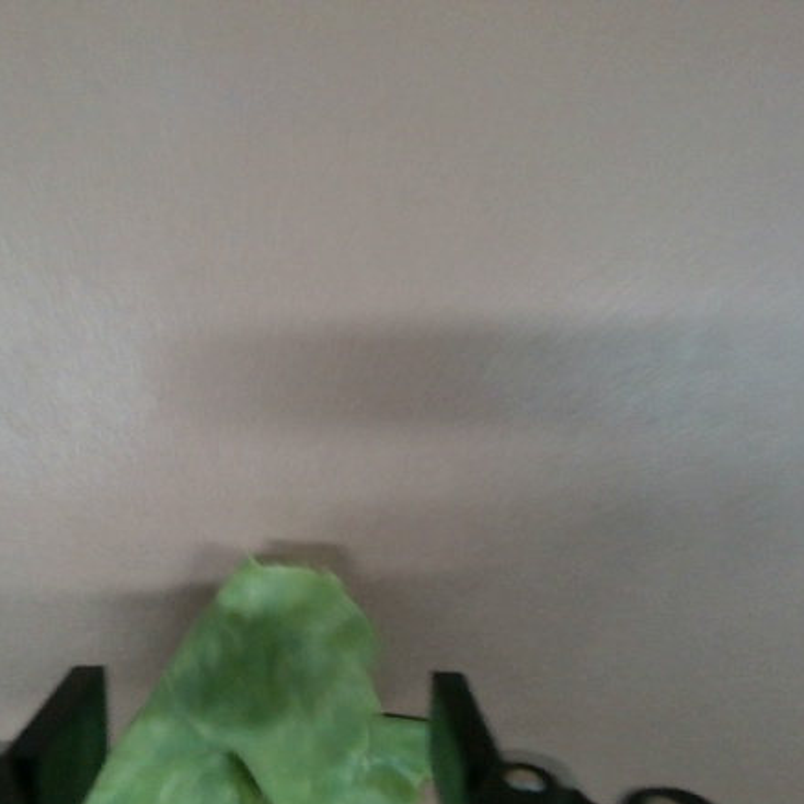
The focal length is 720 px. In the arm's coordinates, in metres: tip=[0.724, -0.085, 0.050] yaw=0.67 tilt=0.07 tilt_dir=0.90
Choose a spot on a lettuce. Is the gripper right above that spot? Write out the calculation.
Lettuce: pixel (271, 718)
Spot straight below the gripper: (268, 691)
Offset right in the image ≈ 0.001 m
Offset up in the image ≈ -0.008 m
Image right, in the arm's axes = (cos(yaw), sin(yaw)) = (cos(0.67), sin(0.67)) = (0.784, 0.621)
Image up, in the arm's axes = (-sin(yaw), cos(yaw)) = (-0.621, 0.784)
Move = offset right · image right + offset up · image up = 0.001 · (0.784, 0.621) + (-0.008) · (-0.621, 0.784) = (0.006, -0.006) m
New position = tip + move = (0.724, -0.085) + (0.006, -0.006) = (0.730, -0.091) m
Distance to move = √(0.006² + (-0.006)²) = 0.008 m
Lined up (within 0.02 m)? 0.008 < 0.02, so yes
